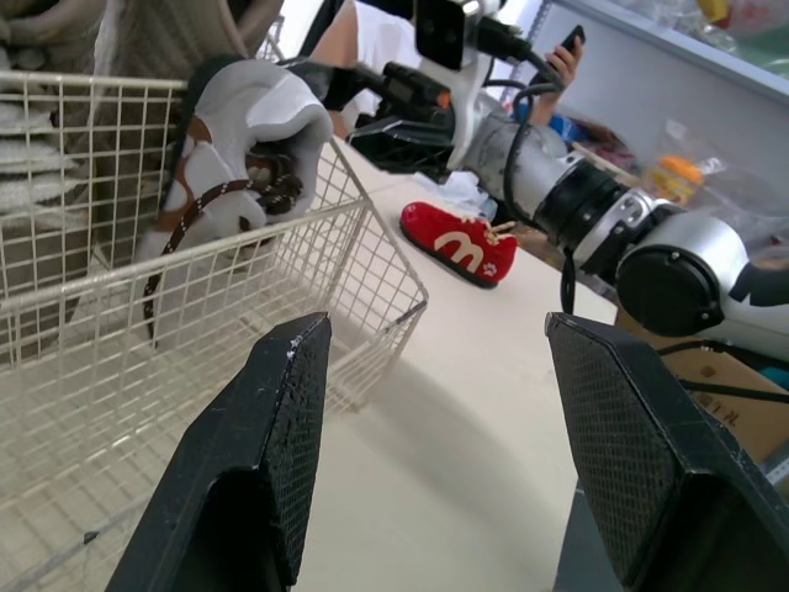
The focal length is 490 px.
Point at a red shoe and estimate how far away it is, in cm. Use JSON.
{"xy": [464, 243], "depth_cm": 59.9}
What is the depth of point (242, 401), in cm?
6.7
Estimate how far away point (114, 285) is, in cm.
17.1
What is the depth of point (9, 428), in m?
0.253
